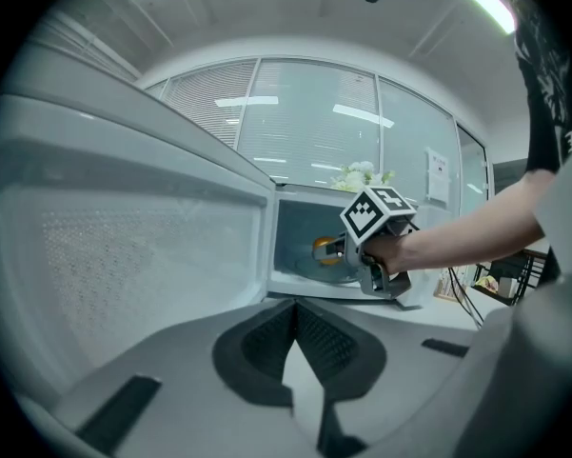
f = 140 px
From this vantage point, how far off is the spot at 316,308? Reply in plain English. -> Roughly 8.7 centimetres.
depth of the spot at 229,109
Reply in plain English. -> It's 93.2 centimetres away.
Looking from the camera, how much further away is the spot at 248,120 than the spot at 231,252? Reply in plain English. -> Roughly 75.8 centimetres farther from the camera.
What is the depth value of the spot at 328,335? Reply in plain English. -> It's roughly 6.8 centimetres from the lens.
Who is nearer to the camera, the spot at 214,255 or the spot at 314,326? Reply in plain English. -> The closer one is the spot at 314,326.
